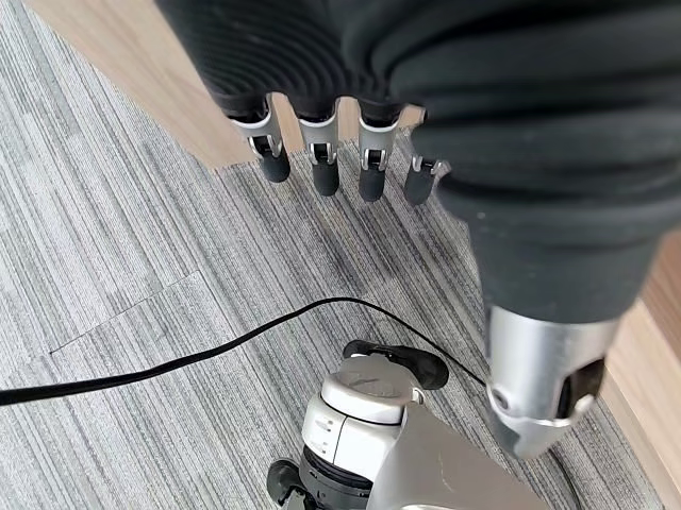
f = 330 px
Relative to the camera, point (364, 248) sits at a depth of 60.2 centimeters.
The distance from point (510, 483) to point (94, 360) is 67.7 centimeters.
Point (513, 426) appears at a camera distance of 8.3 centimeters.
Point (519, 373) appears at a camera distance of 7.4 centimeters.
